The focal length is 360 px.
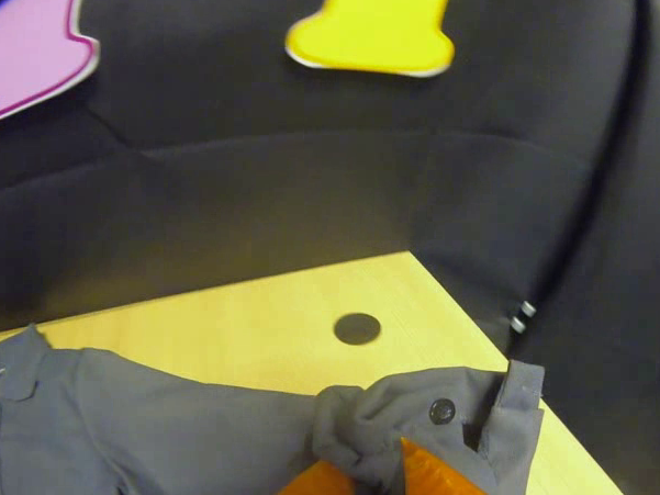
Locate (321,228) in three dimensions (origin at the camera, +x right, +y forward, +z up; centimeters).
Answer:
(-1.1, 43.4, 2.6)

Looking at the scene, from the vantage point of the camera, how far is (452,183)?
435mm

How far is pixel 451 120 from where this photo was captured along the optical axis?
0.36m

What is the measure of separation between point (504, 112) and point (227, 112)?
1.044ft

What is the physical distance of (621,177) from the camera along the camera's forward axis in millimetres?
432

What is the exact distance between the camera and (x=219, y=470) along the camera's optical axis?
0.650 feet

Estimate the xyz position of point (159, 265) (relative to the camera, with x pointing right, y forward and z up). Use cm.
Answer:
(-20.7, 39.1, -1.7)

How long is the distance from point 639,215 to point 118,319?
810 mm

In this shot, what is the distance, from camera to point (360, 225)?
0.45 meters

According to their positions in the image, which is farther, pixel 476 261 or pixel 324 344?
pixel 476 261

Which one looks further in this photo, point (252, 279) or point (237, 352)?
point (252, 279)

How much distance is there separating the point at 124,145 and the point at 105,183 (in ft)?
0.16

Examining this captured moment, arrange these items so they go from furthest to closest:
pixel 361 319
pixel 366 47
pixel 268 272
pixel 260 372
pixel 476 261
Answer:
pixel 476 261 > pixel 268 272 > pixel 361 319 > pixel 260 372 > pixel 366 47

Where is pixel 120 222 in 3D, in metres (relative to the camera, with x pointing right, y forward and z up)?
(-0.224, 0.328, 0.038)

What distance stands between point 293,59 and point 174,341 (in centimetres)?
35.2

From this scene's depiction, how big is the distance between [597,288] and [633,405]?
290mm

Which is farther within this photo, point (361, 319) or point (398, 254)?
point (398, 254)

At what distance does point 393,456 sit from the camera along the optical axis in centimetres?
10.0

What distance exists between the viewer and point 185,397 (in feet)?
0.86

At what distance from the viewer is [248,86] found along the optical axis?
277 millimetres

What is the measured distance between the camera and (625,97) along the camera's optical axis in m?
0.38

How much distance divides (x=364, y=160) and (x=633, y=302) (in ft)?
1.72

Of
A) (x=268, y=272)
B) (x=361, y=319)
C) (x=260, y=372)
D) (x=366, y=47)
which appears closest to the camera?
(x=366, y=47)
